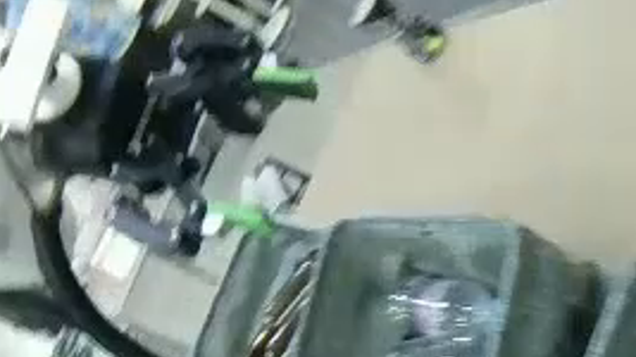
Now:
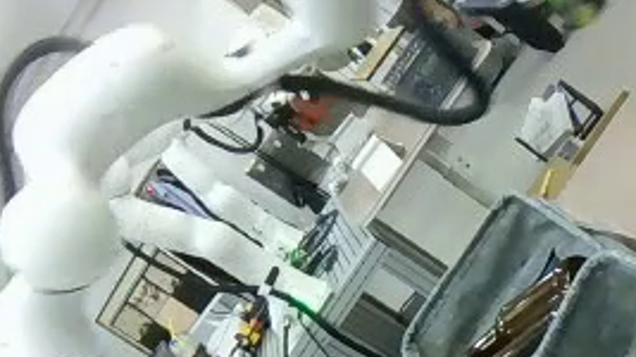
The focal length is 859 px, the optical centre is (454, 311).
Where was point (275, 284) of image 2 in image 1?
out of view
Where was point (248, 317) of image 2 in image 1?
out of view
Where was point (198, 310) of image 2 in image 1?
out of view
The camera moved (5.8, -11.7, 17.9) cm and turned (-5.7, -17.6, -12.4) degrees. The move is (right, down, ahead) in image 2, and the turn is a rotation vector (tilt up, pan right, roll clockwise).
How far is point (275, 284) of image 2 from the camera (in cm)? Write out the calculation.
Same point in image 1: out of view, so can't triangulate
Depth by eye ≈ 239.2 cm
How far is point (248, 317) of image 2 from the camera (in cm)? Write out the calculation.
Same point in image 1: out of view, so can't triangulate
Depth by eye ≈ 287.1 cm
